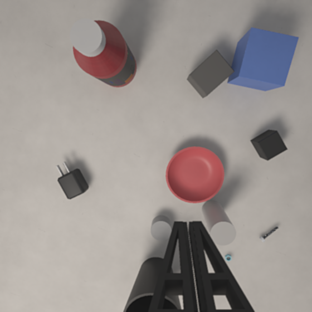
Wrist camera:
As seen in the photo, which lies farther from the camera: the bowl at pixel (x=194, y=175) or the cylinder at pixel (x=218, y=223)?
bowl

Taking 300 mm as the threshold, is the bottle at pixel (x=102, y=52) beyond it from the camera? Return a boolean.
false

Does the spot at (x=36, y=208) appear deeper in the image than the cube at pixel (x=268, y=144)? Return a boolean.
true

